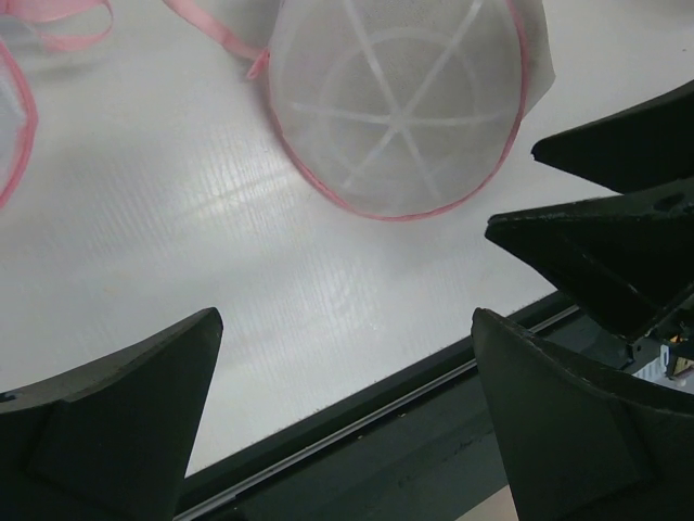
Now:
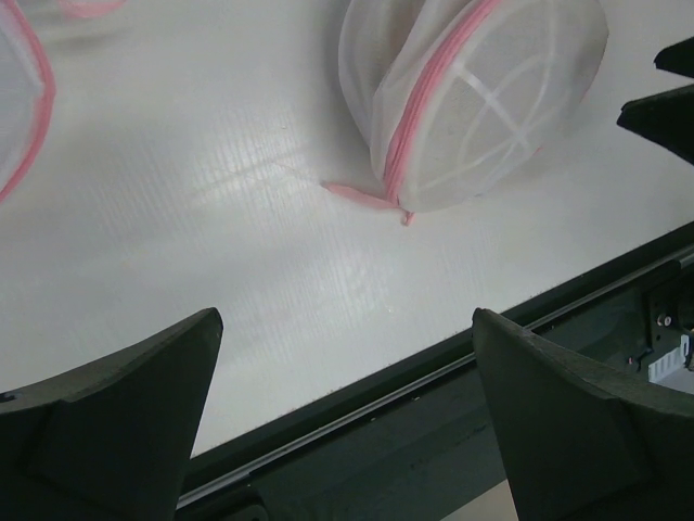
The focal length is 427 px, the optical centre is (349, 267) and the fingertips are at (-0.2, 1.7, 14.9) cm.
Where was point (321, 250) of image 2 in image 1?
[305, 270]
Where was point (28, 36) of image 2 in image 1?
[11, 68]
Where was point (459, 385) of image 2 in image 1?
[445, 401]
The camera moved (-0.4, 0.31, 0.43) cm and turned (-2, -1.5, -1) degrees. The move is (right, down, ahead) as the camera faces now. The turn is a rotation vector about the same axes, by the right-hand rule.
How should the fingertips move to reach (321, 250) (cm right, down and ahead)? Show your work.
Same point in image 1: (305, 270)
Lens distortion: small
Without the rotation = (305, 270) rotated by (2, 1.5, 1) degrees = (316, 254)
Shift in x = 316 − 321 = -5 px, too small to triangulate
Estimated depth ≈ 29.5 cm
Right of the camera = (x − centre x) × depth / focal length = (321 − 349) × 29.5 / 427 = -1.9 cm
Down from the camera = (y − centre y) × depth / focal length = (250 − 267) × 29.5 / 427 = -1.2 cm
Offset = (right, down, depth) − fingertips = (-1.9, -1.2, 29.5) − (-0.2, 1.7, 14.9) = (-1.7, -2.9, 14.6) cm
Between the fingers? no
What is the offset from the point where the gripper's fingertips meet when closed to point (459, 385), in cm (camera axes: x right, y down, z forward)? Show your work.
Same point in image 1: (445, 401)
Lens distortion: small
Without the rotation = (445, 401) rotated by (2, 1.5, 1) degrees = (454, 387)
Shift in x = 454 − 459 = -5 px, too small to triangulate
Estimated depth ≈ 36.4 cm
Right of the camera = (x − centre x) × depth / focal length = (459 − 349) × 36.4 / 427 = 9.4 cm
Down from the camera = (y − centre y) × depth / focal length = (385 − 267) × 36.4 / 427 = 10.1 cm
Offset = (right, down, depth) − fingertips = (9.4, 10.1, 36.4) − (-0.2, 1.7, 14.9) = (9.6, 8.4, 21.5) cm
Between the fingers? no
